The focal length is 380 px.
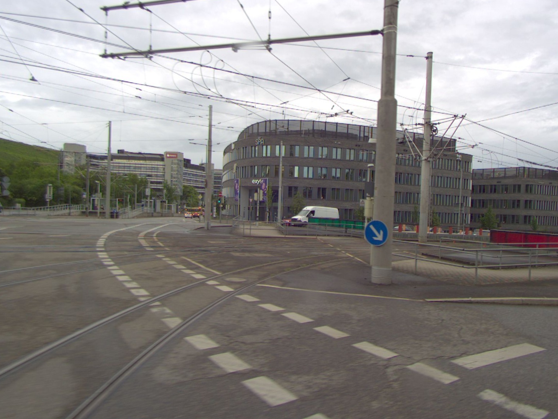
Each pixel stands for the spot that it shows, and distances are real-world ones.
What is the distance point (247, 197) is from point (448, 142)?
54502 mm

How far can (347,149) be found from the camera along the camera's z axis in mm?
71154

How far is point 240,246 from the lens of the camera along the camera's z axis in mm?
13625

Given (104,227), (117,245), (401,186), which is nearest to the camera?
(117,245)

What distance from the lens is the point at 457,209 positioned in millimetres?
66848

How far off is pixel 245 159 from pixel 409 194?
1321 inches

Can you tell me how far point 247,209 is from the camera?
75.4m

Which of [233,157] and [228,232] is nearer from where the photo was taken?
[228,232]

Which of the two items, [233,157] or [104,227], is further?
[233,157]

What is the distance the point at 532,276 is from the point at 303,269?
7201 mm

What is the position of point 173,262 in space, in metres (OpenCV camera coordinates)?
(-2.24, 1.08, 8.00)

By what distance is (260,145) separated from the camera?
71291 millimetres

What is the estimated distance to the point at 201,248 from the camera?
11.4m

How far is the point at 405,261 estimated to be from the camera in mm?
13110

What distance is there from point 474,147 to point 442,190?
62817 millimetres

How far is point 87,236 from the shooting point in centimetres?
1238

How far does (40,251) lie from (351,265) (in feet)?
24.9

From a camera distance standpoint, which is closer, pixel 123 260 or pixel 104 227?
pixel 123 260

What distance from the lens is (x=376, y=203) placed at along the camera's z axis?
12.6 metres

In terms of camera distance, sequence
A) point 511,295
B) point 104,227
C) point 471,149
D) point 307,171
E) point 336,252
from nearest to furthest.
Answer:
point 511,295
point 336,252
point 104,227
point 471,149
point 307,171

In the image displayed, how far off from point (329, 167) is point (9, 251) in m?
65.5

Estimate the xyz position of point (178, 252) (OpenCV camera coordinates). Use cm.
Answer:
(-264, 108, 986)

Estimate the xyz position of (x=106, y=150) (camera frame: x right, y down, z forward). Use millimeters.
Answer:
(-19682, -6505, 43303)
